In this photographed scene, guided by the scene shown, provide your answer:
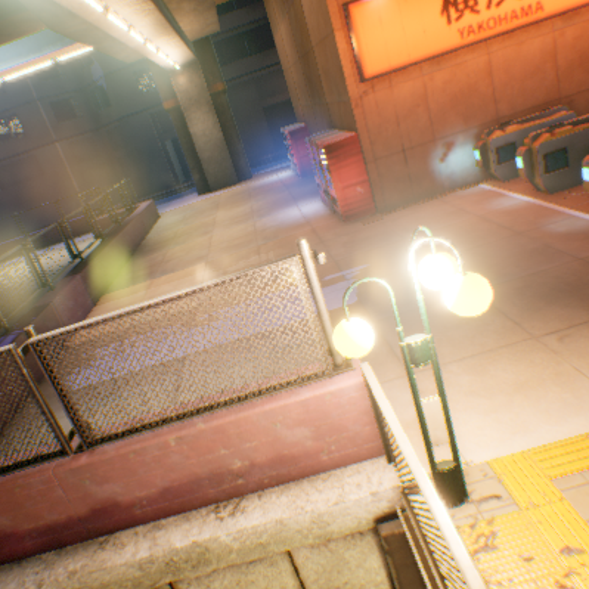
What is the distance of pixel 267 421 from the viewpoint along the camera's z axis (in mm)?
4306

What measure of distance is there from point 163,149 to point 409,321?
103 ft

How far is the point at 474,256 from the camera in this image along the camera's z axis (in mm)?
8148

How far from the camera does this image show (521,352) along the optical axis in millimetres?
5519

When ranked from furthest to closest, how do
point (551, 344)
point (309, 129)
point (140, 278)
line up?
point (309, 129) → point (140, 278) → point (551, 344)

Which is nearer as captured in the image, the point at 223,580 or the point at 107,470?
the point at 107,470

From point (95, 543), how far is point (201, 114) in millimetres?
21721

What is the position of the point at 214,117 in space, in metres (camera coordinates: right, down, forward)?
(-4.03, -8.87, 22.94)

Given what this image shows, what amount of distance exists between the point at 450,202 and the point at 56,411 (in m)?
9.17

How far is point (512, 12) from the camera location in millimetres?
10473

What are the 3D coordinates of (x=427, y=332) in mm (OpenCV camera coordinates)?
(911, 259, 3399)

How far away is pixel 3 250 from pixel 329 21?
73.4ft

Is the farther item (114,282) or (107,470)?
(114,282)

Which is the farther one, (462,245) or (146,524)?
(462,245)

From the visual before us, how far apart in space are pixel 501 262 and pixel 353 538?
4.92m

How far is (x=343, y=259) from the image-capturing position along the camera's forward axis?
386 inches

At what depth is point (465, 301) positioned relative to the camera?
2.96 meters

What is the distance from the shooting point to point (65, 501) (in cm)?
438

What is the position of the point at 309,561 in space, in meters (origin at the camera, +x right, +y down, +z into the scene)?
(0.12, 2.56, 4.69)

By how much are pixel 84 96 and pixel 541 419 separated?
3820 cm

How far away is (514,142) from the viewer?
11.0 m

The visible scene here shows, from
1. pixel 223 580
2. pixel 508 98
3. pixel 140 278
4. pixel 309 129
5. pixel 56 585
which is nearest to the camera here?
pixel 56 585

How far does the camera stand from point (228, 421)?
14.0 ft
